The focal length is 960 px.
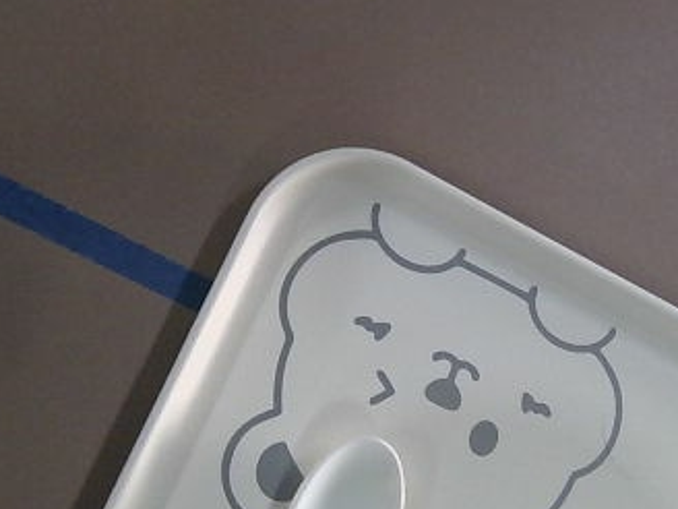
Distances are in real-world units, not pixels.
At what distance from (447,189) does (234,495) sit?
4.18 inches

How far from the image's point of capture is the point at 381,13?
0.293 metres

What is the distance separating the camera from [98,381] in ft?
0.863

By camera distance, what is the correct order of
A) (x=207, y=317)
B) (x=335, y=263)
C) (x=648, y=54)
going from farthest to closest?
(x=648, y=54), (x=335, y=263), (x=207, y=317)

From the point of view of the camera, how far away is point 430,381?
11.05 inches

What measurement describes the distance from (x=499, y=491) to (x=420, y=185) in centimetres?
9.4

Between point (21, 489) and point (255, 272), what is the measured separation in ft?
0.276

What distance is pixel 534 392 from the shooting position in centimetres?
28.7

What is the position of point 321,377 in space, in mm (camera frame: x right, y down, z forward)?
(-5, 35, 274)

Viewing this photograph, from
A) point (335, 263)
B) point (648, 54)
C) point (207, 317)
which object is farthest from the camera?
point (648, 54)

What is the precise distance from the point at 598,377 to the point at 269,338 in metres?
0.103

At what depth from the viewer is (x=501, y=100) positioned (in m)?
0.298

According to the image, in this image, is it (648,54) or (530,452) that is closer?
(530,452)

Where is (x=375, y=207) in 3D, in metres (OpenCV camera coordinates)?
(0.011, -0.014, 0.283)

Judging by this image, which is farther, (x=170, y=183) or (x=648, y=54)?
(x=648, y=54)

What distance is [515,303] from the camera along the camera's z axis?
0.949 feet

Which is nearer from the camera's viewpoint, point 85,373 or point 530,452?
point 85,373

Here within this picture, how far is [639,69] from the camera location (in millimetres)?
309

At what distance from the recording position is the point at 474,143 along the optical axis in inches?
11.59

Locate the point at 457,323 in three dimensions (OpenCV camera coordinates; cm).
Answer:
(3.5, 2.1, 28.5)

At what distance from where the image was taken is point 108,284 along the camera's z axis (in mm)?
267

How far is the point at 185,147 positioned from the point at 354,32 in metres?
0.062

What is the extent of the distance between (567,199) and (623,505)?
0.097 m
